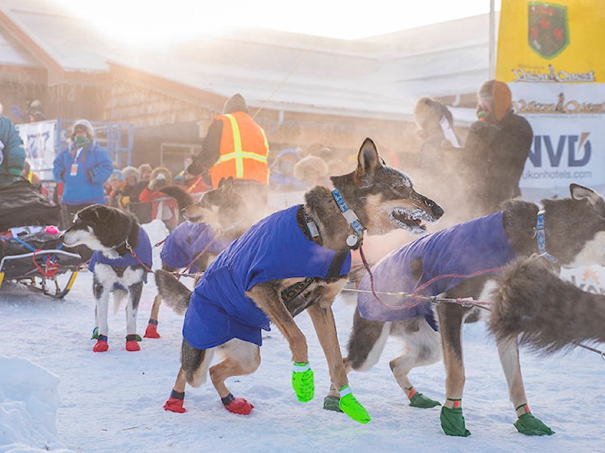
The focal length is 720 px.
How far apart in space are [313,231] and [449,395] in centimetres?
102

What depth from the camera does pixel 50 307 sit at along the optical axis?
7085 millimetres

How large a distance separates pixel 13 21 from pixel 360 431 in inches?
761

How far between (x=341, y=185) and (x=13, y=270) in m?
4.54

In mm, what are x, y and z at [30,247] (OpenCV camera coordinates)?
(-2656, 210, 6910)

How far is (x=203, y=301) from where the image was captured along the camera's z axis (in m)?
3.53

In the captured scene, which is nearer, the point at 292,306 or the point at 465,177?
the point at 292,306

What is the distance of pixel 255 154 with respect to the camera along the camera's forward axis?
6241 millimetres

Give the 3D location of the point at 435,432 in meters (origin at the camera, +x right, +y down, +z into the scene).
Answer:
(0.63, 0.98, 3.43)

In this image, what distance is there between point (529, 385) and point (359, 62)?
680 inches

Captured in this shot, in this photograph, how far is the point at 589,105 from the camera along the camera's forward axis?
7535 mm

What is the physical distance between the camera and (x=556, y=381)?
4574 millimetres

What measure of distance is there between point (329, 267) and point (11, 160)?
5.29 meters

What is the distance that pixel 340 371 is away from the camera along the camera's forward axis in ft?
11.3

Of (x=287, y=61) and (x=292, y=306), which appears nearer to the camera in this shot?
(x=292, y=306)

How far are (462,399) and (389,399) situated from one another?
55 cm

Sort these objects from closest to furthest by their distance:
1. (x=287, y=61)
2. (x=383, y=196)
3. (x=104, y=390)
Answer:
(x=383, y=196), (x=104, y=390), (x=287, y=61)

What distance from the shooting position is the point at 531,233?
11.4 feet

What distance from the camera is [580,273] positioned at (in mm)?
6489

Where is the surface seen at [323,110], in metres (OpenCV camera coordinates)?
(0.38, -2.16, 13.37)

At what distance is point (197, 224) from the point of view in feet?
19.1

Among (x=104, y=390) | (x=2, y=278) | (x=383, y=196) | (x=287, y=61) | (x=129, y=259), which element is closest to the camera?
(x=383, y=196)

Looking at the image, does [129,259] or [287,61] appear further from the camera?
[287,61]
